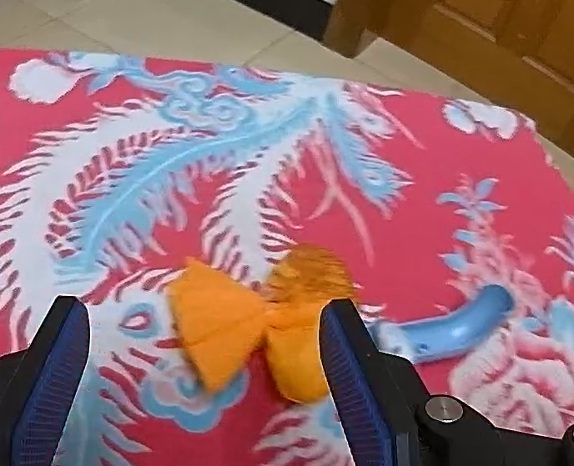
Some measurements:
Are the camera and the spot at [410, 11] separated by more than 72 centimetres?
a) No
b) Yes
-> b)
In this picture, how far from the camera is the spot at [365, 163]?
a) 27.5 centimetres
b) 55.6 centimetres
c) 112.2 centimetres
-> a)
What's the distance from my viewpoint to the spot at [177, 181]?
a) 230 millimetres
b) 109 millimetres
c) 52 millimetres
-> a)
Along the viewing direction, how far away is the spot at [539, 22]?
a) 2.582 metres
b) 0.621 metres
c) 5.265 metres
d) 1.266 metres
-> d)
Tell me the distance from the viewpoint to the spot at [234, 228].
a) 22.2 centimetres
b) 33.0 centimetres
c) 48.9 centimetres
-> a)
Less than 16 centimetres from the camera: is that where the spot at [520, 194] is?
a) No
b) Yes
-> a)
